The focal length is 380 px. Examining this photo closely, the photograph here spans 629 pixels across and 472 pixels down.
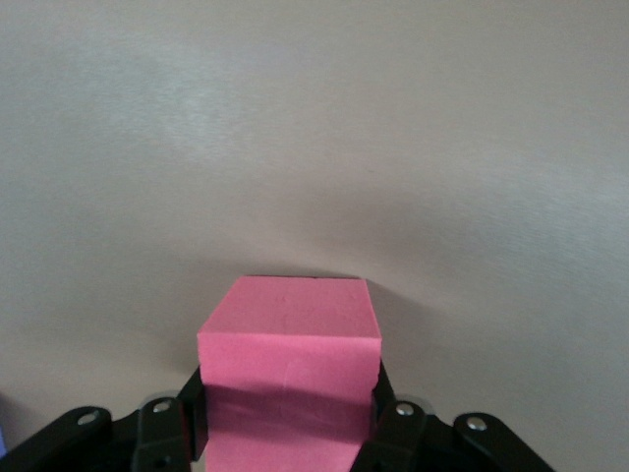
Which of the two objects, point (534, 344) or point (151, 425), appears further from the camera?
point (534, 344)

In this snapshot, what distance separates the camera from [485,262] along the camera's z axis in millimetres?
175

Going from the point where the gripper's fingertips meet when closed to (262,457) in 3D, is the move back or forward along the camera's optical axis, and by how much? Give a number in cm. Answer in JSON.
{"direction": "back", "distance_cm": 3.5}

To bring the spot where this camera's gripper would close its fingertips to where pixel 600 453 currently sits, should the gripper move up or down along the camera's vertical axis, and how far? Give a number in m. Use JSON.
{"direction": "down", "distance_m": 0.045}

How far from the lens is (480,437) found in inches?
3.96

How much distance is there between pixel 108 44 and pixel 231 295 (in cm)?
12.2

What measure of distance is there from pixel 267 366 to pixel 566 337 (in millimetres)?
147

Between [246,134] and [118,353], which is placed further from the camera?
[118,353]

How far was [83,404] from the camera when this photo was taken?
201 millimetres

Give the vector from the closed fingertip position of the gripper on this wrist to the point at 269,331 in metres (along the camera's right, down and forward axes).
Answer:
(-0.005, -0.033, -0.044)

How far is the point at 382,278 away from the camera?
0.586ft

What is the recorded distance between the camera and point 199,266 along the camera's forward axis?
0.182 m

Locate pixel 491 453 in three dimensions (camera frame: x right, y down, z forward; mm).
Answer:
(43, 53, 94)

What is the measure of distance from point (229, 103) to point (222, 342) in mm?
104

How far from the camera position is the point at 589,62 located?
0.157 m

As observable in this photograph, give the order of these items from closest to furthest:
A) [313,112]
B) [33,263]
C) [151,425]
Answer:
[151,425]
[313,112]
[33,263]

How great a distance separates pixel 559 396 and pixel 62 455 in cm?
20.6

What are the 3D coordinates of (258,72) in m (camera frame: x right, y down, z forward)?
(-0.025, -0.072, 0.163)

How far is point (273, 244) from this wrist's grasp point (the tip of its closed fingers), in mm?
63

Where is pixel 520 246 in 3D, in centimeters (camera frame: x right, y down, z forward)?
(9.3, 0.3, 17.3)

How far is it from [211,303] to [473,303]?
4.92 inches

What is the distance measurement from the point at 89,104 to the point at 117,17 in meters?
0.039

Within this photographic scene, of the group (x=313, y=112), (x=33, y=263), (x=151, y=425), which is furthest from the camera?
(x=33, y=263)

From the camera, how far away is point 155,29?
0.532 ft

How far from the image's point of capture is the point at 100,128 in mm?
171

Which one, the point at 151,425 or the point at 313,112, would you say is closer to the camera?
the point at 151,425

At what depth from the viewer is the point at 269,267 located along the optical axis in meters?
0.180
